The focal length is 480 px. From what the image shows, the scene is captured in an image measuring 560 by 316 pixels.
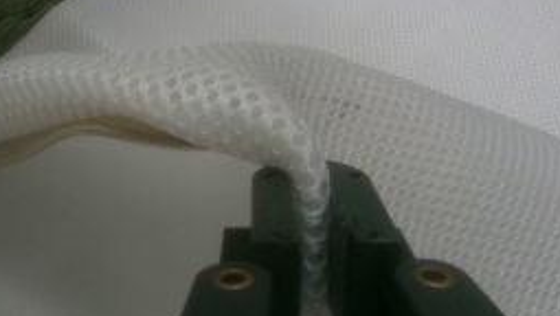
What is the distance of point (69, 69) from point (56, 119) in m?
0.015

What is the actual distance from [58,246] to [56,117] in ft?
0.435

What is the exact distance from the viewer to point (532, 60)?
12.00 inches

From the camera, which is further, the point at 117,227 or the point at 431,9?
the point at 431,9

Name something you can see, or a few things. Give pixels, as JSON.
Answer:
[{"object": "mesh bag", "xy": [482, 115]}]

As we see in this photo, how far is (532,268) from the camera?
5.97 inches

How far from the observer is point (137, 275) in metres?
0.224

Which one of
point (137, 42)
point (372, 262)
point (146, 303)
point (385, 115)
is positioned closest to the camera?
point (372, 262)

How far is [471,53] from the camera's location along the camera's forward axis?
0.305 metres

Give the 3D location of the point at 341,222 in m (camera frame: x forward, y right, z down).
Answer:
(0.084, 0.011, 0.011)

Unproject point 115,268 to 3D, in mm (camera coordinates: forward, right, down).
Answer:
(224, -79, 53)

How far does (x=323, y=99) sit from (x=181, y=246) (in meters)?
0.114

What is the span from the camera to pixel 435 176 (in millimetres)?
152

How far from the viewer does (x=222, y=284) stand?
0.067m

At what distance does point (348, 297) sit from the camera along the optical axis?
0.076m

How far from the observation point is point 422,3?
328 mm

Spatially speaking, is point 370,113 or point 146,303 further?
point 146,303

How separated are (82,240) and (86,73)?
0.147 m
